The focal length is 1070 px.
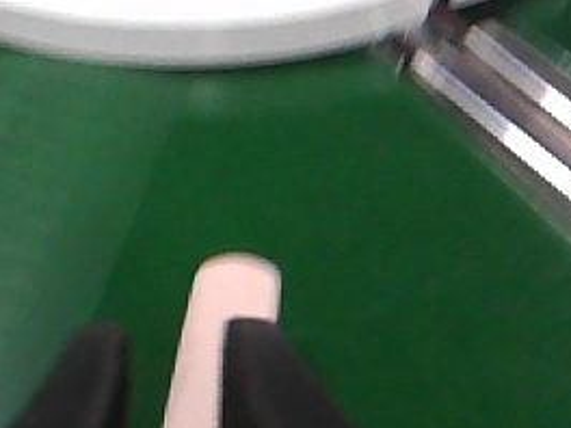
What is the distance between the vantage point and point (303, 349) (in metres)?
0.513

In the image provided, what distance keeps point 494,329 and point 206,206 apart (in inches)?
6.21

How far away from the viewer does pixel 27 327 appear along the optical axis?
0.510m

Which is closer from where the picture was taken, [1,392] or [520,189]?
[1,392]

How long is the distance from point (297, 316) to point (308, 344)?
0.017 meters

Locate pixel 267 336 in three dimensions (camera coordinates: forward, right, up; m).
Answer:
(0.121, -0.002, -0.014)

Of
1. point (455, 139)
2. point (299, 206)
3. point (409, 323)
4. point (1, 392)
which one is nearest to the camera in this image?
point (1, 392)

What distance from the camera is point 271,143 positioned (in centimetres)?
61.3

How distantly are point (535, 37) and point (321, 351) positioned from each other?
30.2cm

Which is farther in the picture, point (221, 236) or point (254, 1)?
point (254, 1)

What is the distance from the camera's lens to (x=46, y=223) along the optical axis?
55.6cm

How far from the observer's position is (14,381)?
1.511 ft

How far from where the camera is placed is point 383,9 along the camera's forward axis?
66.9 centimetres

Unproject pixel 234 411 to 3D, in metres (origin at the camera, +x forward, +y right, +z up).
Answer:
(0.107, -0.005, -0.019)

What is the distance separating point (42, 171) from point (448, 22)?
29.1 cm

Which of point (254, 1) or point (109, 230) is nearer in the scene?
point (109, 230)

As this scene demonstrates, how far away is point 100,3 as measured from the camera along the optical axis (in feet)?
2.089

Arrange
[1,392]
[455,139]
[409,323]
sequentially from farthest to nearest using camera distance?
[455,139]
[409,323]
[1,392]

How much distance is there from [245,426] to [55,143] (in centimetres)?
51.8

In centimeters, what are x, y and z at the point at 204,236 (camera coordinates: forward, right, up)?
(55.9, -4.2, -1.2)

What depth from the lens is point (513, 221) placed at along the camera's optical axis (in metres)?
0.583

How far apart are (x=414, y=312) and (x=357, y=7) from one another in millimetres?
214

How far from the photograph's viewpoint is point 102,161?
1.945 ft
